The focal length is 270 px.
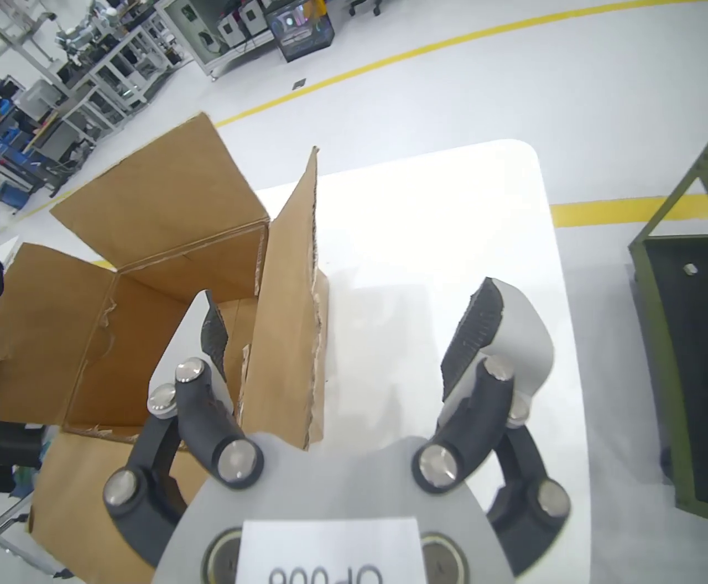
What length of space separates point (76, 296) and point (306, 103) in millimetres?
2124

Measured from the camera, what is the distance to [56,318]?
324 mm

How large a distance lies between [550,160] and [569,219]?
305mm

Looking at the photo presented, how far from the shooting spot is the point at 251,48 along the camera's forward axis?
2666 millimetres

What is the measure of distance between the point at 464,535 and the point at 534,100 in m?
1.732

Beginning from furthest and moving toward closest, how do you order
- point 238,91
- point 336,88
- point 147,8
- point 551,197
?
point 147,8 > point 238,91 > point 336,88 > point 551,197

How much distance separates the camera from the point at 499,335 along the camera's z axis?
8.0 cm

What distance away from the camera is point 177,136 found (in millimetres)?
251

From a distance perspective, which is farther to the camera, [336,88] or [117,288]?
[336,88]

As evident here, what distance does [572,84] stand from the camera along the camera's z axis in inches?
44.93

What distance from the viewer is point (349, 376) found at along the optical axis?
35.7 cm

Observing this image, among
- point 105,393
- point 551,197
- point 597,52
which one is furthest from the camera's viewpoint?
point 597,52

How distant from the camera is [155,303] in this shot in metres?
0.436

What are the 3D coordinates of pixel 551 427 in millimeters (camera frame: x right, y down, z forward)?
(212, 145, 252)

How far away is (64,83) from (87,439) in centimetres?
555.8

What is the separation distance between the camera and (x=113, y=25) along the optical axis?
3.271 m

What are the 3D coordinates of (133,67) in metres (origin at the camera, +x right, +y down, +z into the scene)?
(-3.001, -3.123, 3.533)

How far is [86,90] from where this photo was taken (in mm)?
3391

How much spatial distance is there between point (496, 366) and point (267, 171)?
194.5cm

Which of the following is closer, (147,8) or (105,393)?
(105,393)

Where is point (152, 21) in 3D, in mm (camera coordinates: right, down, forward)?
(-2834, -3957, 3603)

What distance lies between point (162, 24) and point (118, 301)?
5.731m

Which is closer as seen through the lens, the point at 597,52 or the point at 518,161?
the point at 518,161
